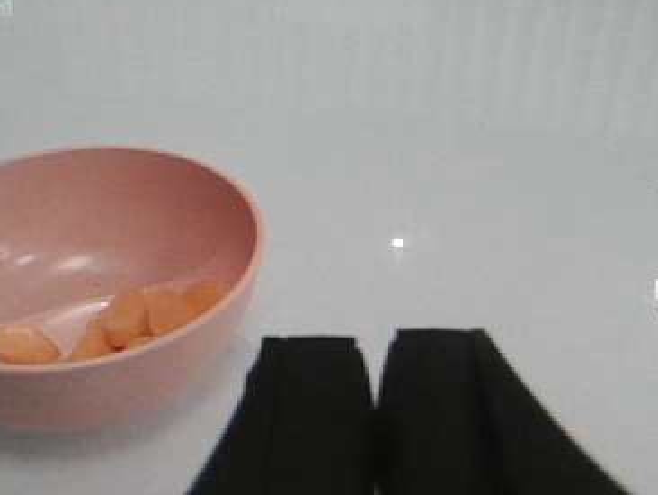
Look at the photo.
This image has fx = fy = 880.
Relative to the camera, is the spot at (524, 206) farther off than the spot at (439, 402)? Return a boolean.
True
Judging from the image, how far is the spot at (586, 305) from the spot at (439, 402)? Answer in a sentence.
The distance from the spot at (586, 305) to the spot at (439, 402) is 13.0 inches.
How distant is the spot at (612, 62) from the spot at (261, 243)? Answer in a sentence.
Going straight from the spot at (261, 243) to the spot at (612, 62) covers 15.7 inches.
From the camera, how far is the spot at (612, 62)? Answer in a sentence.
The camera is separated from the spot at (612, 62) by 24.6 inches.
Find which of the spot at (261, 243) and the spot at (475, 224) lies farther from the camera. Answer in a sentence.
Comparing the spot at (475, 224) and the spot at (261, 243), the more distant object is the spot at (475, 224).
